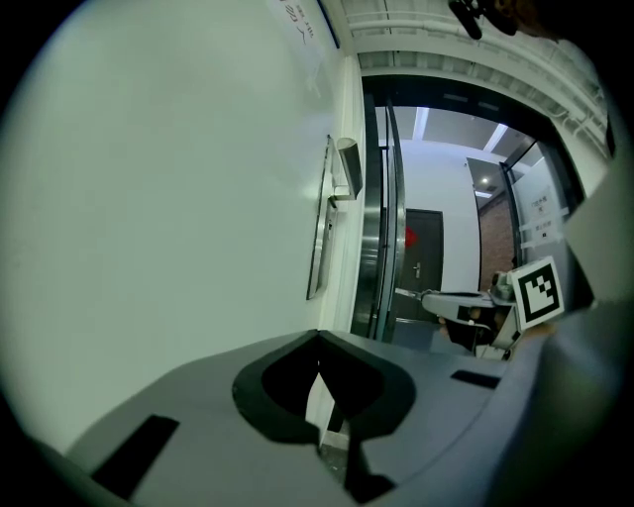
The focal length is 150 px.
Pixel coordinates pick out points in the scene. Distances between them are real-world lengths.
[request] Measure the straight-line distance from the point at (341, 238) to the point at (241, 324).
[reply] 0.25 m.
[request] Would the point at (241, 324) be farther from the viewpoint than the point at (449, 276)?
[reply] No.
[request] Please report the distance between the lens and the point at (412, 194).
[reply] 2.71 m.
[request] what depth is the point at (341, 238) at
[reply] 0.32 m.
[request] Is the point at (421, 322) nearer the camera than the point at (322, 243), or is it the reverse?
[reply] The point at (322, 243).
